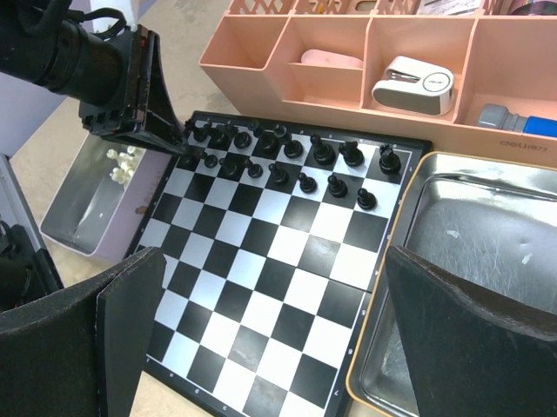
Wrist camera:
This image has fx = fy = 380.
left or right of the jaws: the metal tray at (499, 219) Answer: Right.
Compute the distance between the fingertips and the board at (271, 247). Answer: About 20.1 centimeters.
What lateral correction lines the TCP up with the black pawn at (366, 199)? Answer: 7.7 centimeters right.
